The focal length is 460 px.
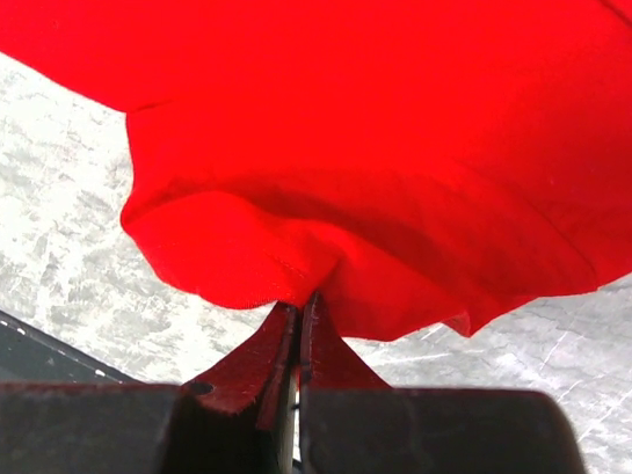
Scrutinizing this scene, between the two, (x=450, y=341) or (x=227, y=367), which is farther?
(x=450, y=341)

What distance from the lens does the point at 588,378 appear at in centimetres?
20.7

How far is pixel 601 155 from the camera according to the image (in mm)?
159

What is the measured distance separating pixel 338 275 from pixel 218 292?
56 mm

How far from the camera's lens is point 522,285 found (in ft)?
0.59

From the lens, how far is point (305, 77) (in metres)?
0.17

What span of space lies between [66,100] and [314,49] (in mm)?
113

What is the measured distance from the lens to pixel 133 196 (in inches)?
7.53

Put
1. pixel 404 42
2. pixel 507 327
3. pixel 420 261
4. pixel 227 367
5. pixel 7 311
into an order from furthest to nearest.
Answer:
pixel 7 311
pixel 507 327
pixel 420 261
pixel 404 42
pixel 227 367

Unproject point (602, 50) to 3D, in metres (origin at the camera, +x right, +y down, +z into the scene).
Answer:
(0.093, -0.061, 0.147)

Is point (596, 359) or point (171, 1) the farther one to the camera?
point (596, 359)

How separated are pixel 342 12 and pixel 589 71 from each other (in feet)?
0.28

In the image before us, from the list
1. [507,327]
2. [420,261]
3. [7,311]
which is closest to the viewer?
[420,261]

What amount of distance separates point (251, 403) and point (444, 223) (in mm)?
134

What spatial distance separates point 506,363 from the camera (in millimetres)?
212

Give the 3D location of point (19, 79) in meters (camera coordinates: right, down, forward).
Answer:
(-0.128, -0.068, 0.197)

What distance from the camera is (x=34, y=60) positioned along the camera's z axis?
0.19 metres

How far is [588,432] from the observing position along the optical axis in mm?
221

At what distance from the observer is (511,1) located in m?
0.15

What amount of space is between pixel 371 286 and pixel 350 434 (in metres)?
0.14

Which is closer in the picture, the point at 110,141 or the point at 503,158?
the point at 503,158

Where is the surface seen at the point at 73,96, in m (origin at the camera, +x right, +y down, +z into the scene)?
(-0.104, -0.060, 0.196)
